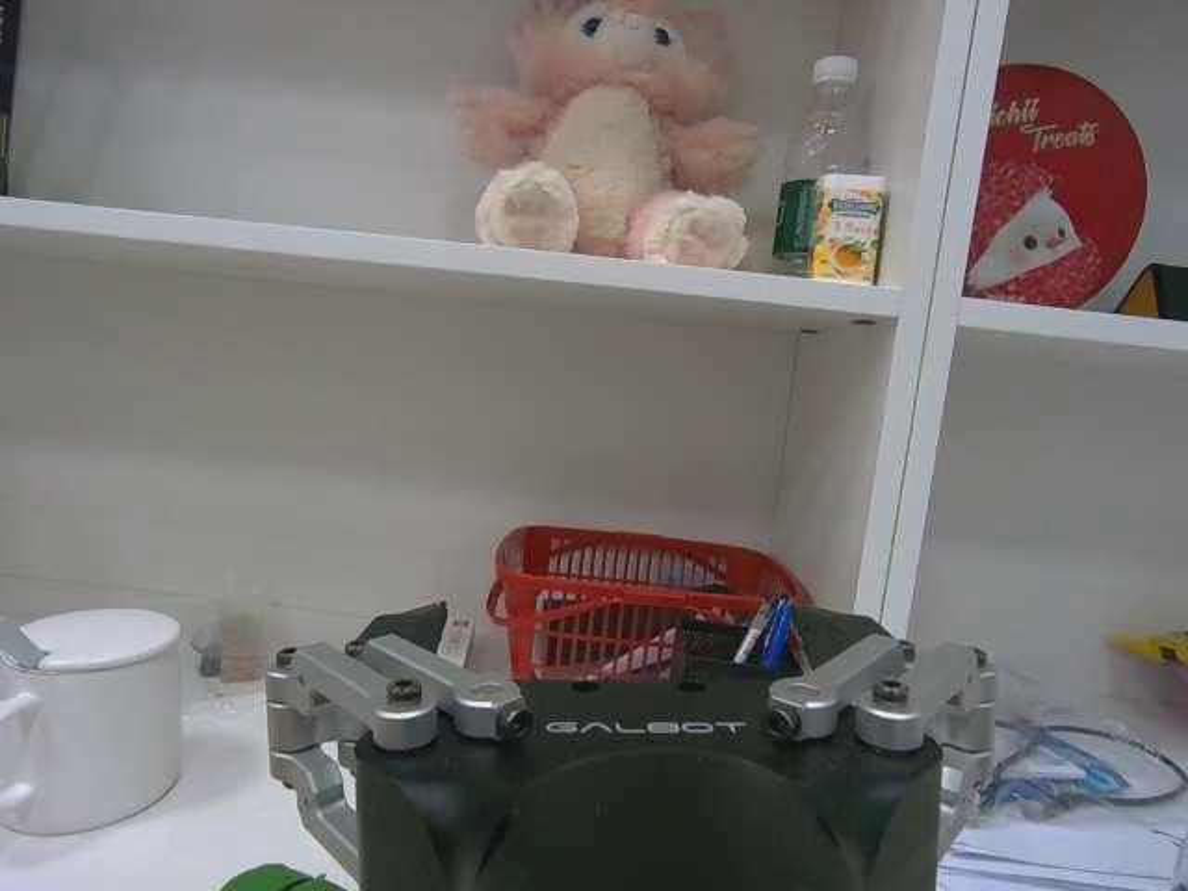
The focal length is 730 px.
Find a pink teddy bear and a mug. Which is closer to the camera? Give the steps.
Pink teddy bear: at (613, 158), depth ≈ 55.0 cm
Mug: at (93, 706), depth ≈ 38.0 cm
Depths: 38.0 < 55.0
Closer: mug
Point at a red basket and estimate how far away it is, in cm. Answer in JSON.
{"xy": [596, 602], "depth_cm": 53.1}
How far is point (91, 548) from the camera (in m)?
0.729
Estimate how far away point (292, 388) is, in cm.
70.5
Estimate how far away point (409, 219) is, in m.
0.685
